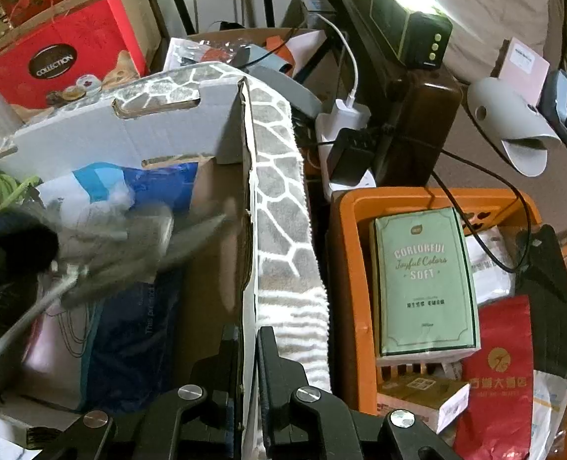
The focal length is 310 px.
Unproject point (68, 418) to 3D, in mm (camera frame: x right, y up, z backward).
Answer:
(-103, -92, -100)

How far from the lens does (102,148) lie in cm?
16.9

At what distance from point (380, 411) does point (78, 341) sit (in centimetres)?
22.6

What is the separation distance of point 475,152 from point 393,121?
238 millimetres

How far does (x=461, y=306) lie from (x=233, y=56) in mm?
585

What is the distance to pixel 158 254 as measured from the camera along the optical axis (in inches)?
5.83

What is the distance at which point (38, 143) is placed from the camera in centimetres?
15.3

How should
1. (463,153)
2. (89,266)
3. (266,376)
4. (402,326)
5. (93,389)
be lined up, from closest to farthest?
1. (266,376)
2. (93,389)
3. (89,266)
4. (402,326)
5. (463,153)

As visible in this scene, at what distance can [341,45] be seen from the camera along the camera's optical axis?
0.531 m

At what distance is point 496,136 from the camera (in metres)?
0.453

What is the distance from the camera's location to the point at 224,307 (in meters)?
0.144

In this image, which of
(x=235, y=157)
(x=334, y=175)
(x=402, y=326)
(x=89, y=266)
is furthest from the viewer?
(x=334, y=175)

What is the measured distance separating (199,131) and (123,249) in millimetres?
81

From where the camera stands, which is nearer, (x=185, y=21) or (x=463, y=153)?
(x=463, y=153)

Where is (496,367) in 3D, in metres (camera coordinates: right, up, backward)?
(0.192, -0.113, -0.200)

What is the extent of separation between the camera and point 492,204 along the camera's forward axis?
0.272 m

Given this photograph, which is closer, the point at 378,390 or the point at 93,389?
the point at 93,389

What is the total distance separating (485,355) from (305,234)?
202 mm

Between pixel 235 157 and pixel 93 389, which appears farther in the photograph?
pixel 235 157

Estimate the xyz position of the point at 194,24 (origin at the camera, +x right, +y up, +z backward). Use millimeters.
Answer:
(-224, 583, -686)

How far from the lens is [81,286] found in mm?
137

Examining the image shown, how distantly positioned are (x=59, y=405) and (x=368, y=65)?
1.673ft

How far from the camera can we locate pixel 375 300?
0.766 ft
